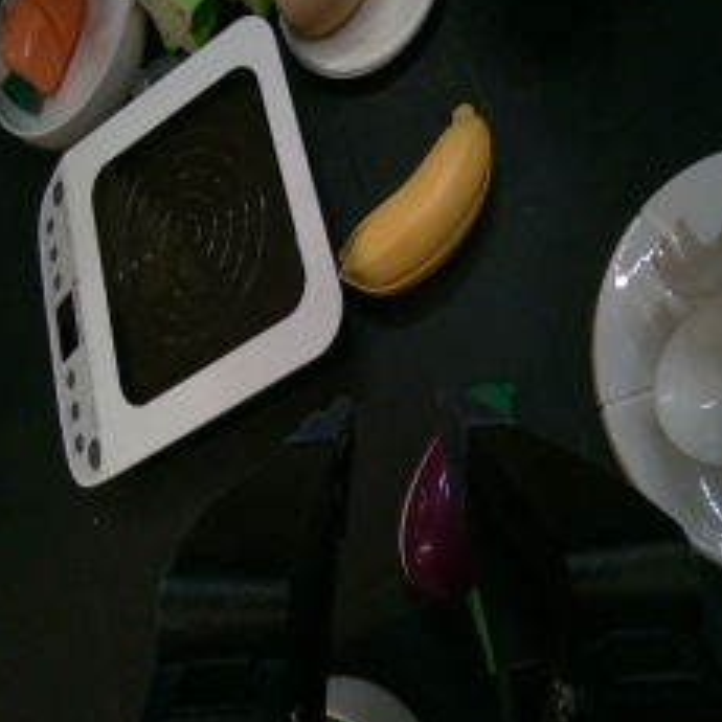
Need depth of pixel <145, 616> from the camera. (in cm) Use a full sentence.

The z-distance from the camera to pixel <145, 616> is 28.3 centimetres.

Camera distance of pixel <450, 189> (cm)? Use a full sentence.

Along the camera's viewing axis, pixel <450, 189> is 21.4 centimetres out.

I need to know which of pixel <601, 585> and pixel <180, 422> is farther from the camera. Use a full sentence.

Between pixel <601, 585> and pixel <180, 422>, the one lying at greater depth is pixel <180, 422>.

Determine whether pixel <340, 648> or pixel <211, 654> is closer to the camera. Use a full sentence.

Of pixel <340, 648> and pixel <211, 654>, the shallower in depth is pixel <211, 654>.

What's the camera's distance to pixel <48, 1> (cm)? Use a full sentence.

The distance between the lens and pixel <48, 1> is 32.1 centimetres.

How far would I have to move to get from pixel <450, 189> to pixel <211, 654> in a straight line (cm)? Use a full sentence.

The real-world distance between pixel <450, 189> and pixel <211, 654> is approximately 18.6 centimetres.

